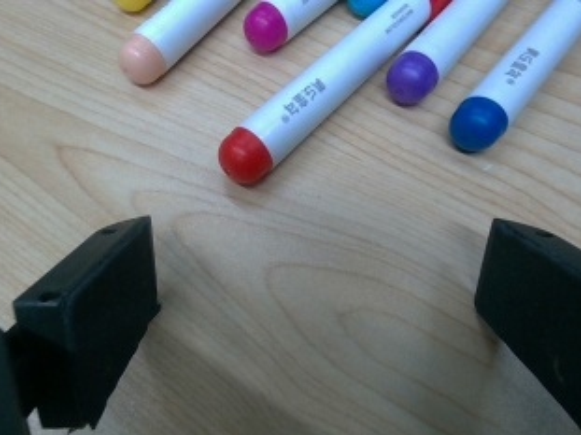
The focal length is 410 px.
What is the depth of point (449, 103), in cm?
13.1
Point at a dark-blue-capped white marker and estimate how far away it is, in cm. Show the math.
Location: (490, 109)
Edges: (508, 52), (542, 82)
Size in the image = sqrt((542 - 508)^2 + (82 - 52)^2) = 45 px
Real size: about 1.3 cm
Depth = focal length * real size / size in the image = 410 * 1.3 / 45 = 11.8 cm
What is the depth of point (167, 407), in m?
0.090
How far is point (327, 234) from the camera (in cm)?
11.0
